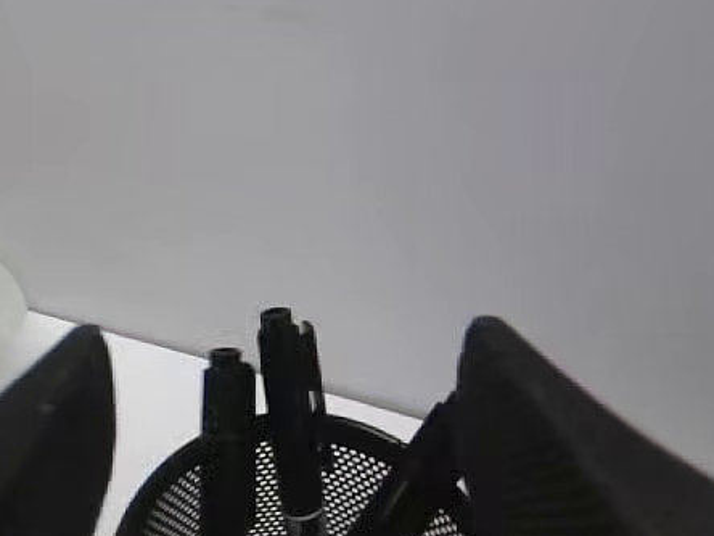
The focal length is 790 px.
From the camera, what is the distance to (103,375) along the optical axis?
0.113m

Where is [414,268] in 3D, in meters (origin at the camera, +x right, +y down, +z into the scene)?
(0.021, 0.000, 0.299)

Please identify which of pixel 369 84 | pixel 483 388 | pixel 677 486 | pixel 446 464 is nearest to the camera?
pixel 677 486

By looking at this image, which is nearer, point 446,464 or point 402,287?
point 446,464

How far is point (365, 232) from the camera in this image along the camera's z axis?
11.59 inches

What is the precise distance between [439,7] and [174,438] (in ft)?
0.596

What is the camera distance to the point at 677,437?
321 millimetres

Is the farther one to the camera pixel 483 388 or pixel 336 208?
pixel 336 208

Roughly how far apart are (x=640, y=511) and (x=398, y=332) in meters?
0.242

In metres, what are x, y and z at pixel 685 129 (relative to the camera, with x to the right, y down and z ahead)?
(0.101, -0.043, 0.250)

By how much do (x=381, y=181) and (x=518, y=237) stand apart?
0.170ft

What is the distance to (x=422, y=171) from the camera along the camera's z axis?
275 millimetres

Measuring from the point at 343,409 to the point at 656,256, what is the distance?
134 mm

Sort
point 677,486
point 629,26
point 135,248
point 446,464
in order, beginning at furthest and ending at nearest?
1. point 135,248
2. point 629,26
3. point 446,464
4. point 677,486

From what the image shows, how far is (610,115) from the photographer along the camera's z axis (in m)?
0.251

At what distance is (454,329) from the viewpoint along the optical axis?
313 millimetres

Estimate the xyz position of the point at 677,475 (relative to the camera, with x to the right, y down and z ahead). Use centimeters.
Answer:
(3.2, 2.0, 8.3)

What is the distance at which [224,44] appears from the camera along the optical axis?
0.851 feet

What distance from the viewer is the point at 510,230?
0.282 metres

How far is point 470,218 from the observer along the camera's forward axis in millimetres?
282

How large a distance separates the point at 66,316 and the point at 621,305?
0.231m

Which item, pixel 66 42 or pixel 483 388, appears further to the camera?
pixel 66 42

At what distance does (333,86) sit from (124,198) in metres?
0.101
